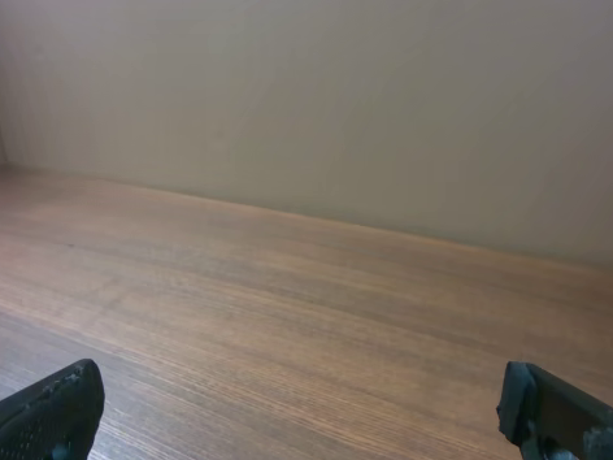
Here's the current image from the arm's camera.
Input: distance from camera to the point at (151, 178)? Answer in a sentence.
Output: From the viewpoint of this photo, the point at (151, 178) is 32.2in away.
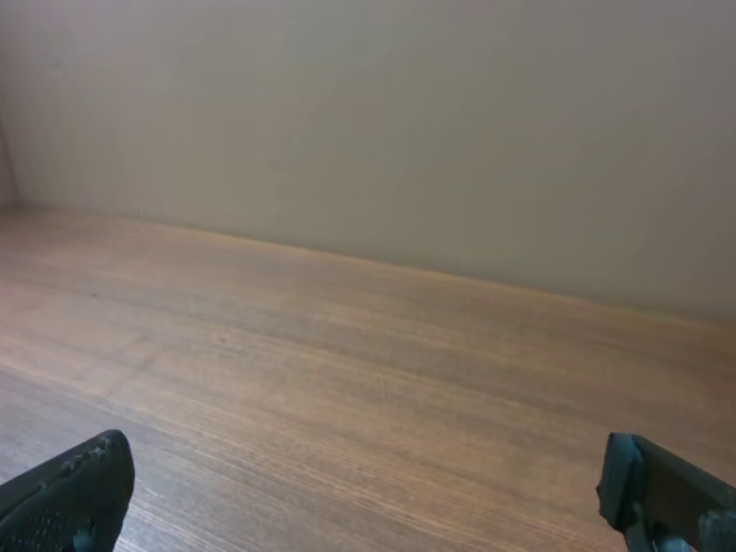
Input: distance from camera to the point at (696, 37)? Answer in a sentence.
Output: From the viewpoint of this photo, the point at (696, 37) is 18.5in away.
